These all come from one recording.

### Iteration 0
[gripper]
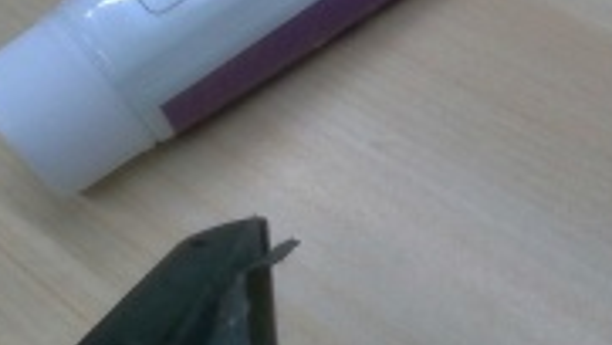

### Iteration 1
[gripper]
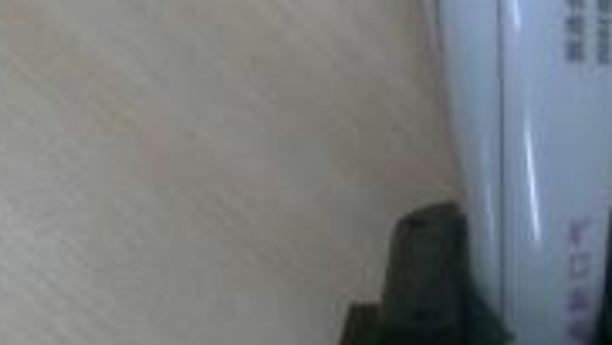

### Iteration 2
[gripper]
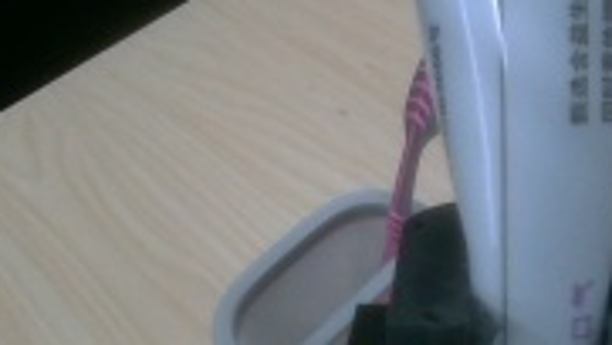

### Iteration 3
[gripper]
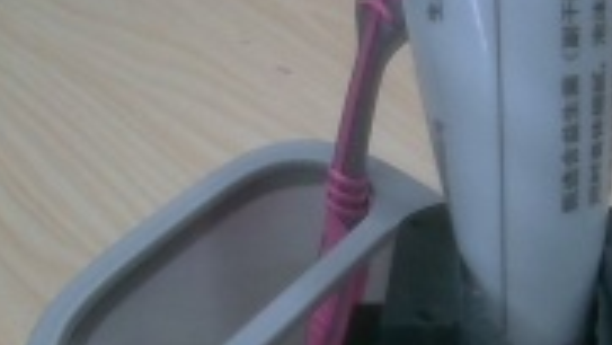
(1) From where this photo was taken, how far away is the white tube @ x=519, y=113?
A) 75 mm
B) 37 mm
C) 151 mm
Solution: A) 75 mm
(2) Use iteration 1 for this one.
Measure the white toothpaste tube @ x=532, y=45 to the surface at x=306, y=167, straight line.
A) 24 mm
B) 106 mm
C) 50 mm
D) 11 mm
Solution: C) 50 mm
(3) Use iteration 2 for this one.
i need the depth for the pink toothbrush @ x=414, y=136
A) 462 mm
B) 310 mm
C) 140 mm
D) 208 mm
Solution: D) 208 mm
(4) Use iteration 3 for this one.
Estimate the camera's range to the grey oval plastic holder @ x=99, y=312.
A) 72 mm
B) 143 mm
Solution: B) 143 mm
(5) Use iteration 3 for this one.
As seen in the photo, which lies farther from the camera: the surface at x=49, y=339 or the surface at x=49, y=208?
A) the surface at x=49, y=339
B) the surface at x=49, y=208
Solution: B) the surface at x=49, y=208
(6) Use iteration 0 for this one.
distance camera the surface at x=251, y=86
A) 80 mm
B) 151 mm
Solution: B) 151 mm
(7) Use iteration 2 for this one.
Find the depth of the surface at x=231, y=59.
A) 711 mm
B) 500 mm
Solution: B) 500 mm
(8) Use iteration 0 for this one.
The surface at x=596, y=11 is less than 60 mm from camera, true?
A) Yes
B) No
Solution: B) No
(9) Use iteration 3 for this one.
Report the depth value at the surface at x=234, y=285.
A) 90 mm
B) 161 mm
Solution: B) 161 mm
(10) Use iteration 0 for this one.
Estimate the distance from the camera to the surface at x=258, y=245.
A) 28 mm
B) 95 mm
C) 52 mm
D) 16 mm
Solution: B) 95 mm
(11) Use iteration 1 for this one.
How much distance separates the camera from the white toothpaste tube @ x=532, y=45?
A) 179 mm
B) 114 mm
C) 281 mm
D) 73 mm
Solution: D) 73 mm
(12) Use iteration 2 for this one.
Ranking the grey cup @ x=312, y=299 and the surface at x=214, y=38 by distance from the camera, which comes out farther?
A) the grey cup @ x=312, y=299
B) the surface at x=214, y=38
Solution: B) the surface at x=214, y=38
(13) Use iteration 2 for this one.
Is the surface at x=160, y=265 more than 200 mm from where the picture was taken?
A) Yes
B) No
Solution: A) Yes
